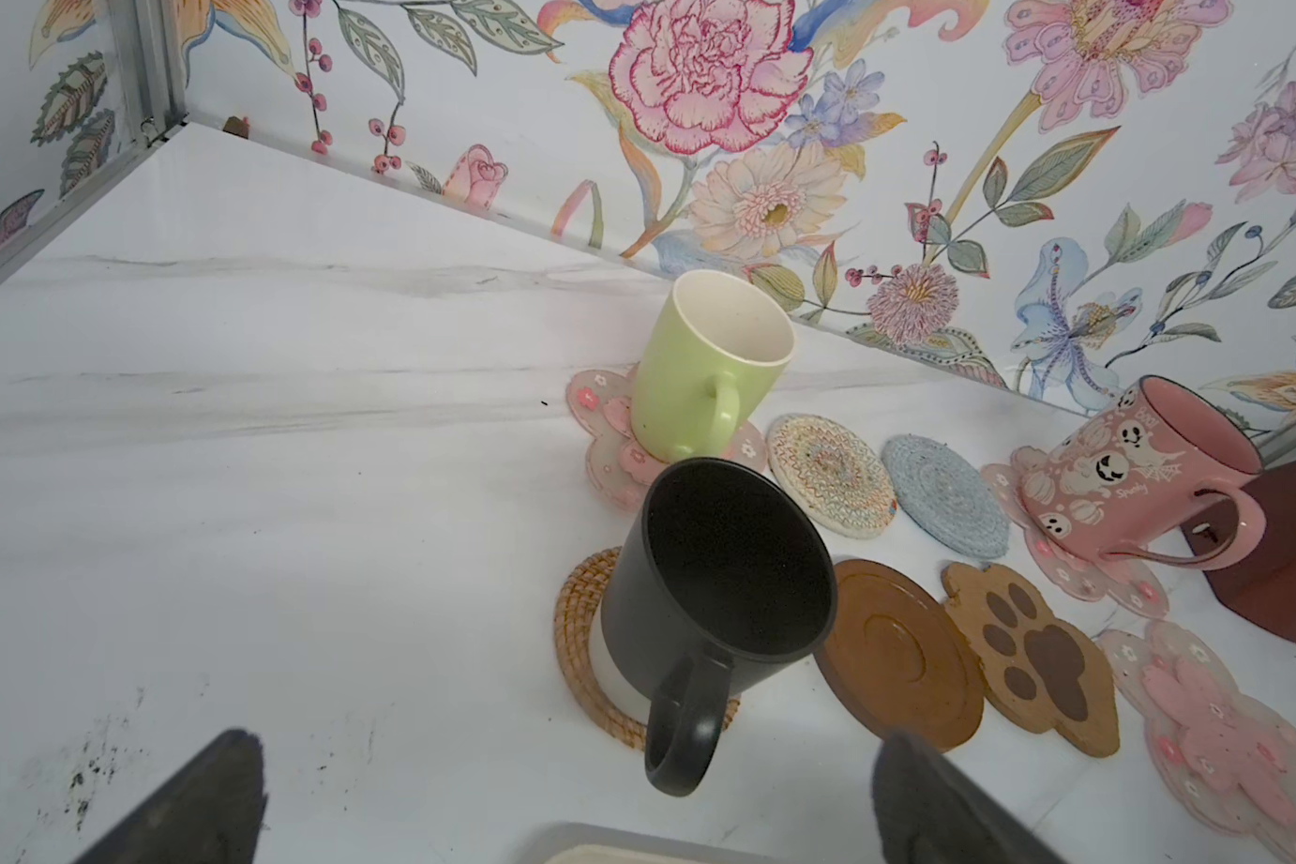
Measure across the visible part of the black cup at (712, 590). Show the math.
Physical size ≈ 10.6 cm
Endpoints: (631, 684), (791, 500)
Size in the image = sqrt((791 - 631)^2 + (684 - 500)^2) = 244 px
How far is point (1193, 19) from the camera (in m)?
0.475
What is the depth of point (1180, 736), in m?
0.413
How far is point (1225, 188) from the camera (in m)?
0.553
